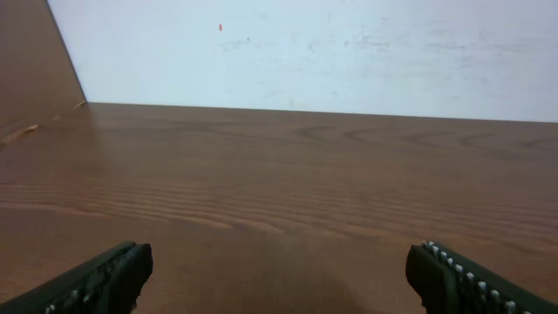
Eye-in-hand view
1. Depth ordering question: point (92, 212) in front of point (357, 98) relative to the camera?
yes
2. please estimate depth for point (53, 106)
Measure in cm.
59.6 cm
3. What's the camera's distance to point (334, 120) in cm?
57.2 cm
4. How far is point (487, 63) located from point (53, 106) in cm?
88.3 cm
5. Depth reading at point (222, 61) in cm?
58.8 cm
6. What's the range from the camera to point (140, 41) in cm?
58.4 cm
